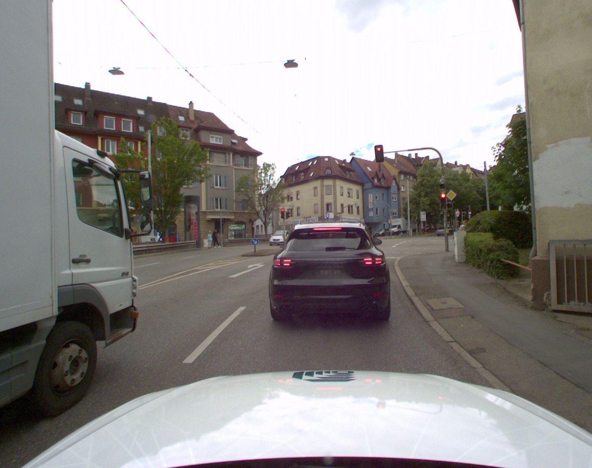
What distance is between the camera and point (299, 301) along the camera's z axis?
5.65m

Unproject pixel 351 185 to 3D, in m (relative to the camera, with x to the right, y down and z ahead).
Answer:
(11.23, -9.55, 74.17)

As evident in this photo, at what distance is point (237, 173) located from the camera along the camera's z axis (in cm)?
5746

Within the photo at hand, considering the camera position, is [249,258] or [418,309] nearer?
[418,309]

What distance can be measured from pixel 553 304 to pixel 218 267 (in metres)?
12.0

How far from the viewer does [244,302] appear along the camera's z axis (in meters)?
7.95

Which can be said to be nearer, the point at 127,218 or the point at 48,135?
the point at 48,135

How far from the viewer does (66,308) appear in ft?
10.9

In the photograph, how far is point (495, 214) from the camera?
15.2 metres

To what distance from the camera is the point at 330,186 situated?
226 ft

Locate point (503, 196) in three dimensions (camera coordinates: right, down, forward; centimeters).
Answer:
(911, -162, 1605)

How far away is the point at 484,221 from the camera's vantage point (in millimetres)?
15203

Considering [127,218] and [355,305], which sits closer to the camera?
[127,218]

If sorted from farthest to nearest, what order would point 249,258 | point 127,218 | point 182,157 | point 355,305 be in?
1. point 182,157
2. point 249,258
3. point 355,305
4. point 127,218

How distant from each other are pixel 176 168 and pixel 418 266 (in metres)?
23.8

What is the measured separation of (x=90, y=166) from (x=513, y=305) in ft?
21.2

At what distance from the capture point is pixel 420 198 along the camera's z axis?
209 ft

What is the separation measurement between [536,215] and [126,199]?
6161 mm

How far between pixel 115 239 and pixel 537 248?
630 centimetres

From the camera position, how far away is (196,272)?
1352cm

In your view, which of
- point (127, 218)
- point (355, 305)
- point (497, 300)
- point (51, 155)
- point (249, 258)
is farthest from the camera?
point (249, 258)

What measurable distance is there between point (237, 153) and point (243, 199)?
6.87 metres

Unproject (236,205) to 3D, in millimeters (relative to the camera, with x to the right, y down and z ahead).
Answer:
(-8764, -4210, 57094)
